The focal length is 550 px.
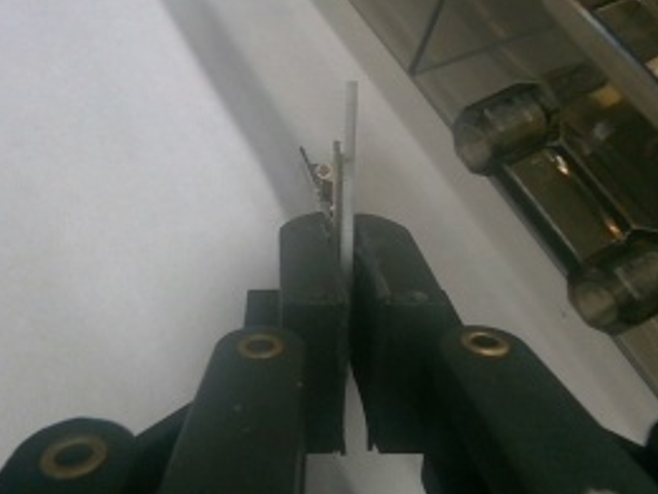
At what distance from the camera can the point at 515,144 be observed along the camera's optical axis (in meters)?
0.074

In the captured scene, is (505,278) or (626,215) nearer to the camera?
(626,215)

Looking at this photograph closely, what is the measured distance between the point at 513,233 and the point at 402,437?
7.0cm

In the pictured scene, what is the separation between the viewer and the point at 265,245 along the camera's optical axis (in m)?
0.114

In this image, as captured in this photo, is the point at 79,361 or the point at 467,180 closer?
the point at 79,361

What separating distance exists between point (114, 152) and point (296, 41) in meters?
0.058

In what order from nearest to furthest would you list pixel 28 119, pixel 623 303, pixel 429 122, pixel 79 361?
pixel 623 303 < pixel 79 361 < pixel 28 119 < pixel 429 122

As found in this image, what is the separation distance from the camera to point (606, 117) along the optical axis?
0.228ft

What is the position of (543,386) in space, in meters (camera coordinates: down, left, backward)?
(0.015, -0.024, -0.061)

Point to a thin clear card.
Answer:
[349,155]

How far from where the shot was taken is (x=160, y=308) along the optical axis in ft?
0.338

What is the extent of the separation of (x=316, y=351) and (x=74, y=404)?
48 millimetres

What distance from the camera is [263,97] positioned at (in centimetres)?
13.4

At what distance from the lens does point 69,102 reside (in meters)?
0.120

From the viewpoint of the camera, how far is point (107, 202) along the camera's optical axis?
0.111 meters

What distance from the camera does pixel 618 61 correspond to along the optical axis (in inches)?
2.59

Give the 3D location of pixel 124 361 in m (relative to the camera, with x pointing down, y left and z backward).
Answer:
(0.021, 0.037, -0.097)

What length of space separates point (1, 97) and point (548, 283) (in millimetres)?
129
